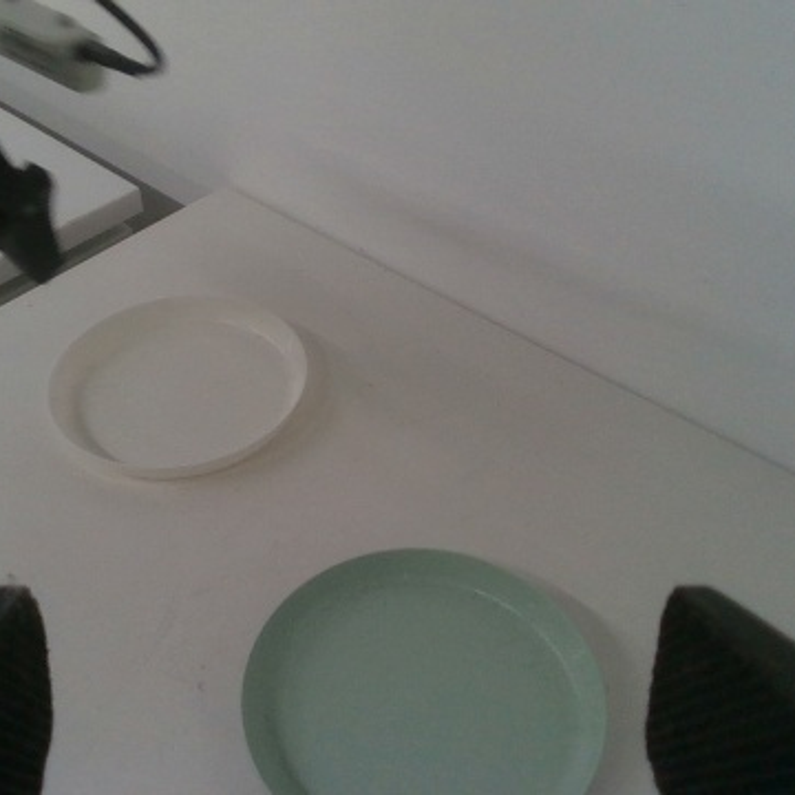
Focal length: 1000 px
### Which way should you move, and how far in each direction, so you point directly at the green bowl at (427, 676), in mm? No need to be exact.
right 61 / down 256

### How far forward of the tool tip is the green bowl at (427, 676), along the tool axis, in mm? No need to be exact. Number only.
351

